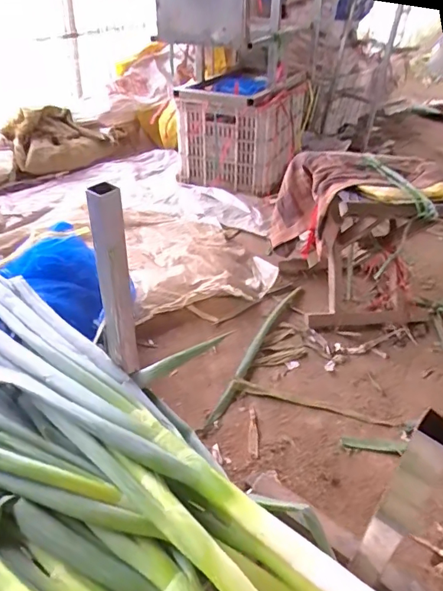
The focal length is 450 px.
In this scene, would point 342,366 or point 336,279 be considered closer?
point 342,366

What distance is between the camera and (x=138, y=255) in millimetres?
1275

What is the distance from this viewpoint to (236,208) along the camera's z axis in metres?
1.524

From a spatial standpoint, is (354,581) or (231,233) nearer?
(354,581)

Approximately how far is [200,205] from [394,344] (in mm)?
775

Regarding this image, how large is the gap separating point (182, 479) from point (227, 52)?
1.626 meters

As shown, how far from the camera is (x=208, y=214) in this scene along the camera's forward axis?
1.478 metres

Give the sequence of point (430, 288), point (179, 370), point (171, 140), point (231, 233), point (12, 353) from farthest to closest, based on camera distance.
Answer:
point (171, 140) > point (231, 233) > point (430, 288) > point (179, 370) > point (12, 353)

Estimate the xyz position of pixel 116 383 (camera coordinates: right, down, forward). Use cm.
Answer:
(-12.9, 10.8, 55.8)

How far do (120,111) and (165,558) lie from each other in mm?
1630

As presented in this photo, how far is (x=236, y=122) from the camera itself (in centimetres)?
146.5

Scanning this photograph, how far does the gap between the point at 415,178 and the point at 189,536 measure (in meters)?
0.907

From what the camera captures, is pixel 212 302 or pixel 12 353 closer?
pixel 12 353

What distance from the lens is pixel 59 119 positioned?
5.138 ft

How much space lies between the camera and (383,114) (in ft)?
8.653

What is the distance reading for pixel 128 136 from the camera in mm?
1781

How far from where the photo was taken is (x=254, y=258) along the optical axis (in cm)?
126.4

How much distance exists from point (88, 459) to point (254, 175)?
128.7cm

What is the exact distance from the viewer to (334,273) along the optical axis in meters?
1.084

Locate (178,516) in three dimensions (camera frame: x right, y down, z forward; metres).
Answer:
(-0.039, 0.199, 0.408)

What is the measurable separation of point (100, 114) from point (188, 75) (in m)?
0.369

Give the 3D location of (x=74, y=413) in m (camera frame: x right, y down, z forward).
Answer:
(-0.155, 0.125, 0.480)

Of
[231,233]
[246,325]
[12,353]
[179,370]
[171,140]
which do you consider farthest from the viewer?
[171,140]
